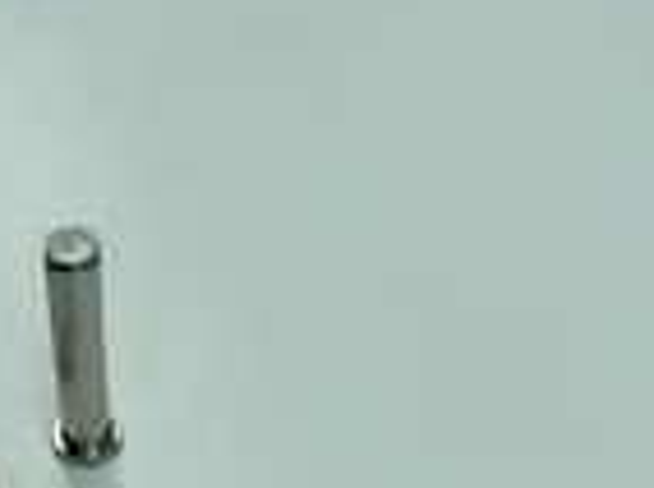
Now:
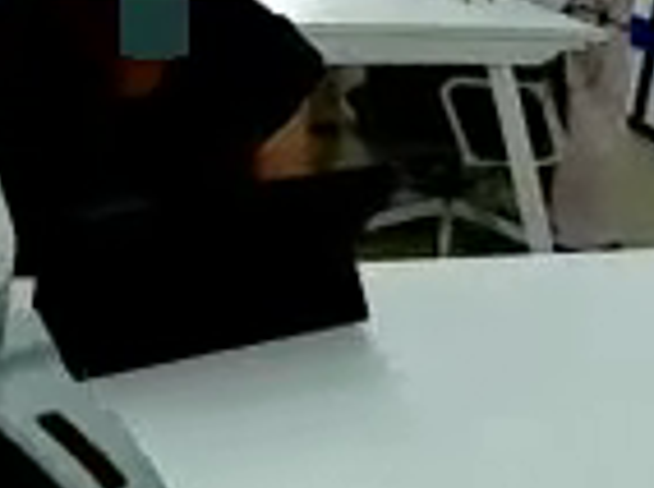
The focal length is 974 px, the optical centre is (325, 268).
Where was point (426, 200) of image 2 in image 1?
out of view
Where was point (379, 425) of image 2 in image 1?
out of view
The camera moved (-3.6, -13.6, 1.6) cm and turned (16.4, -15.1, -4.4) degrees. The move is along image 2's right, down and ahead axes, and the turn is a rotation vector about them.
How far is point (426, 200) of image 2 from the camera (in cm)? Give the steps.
Same point in image 1: out of view, so can't triangulate
Depth by eye: about 265.1 cm
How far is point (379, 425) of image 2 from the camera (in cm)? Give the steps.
Same point in image 1: out of view, so can't triangulate
Depth by eye: about 55.6 cm
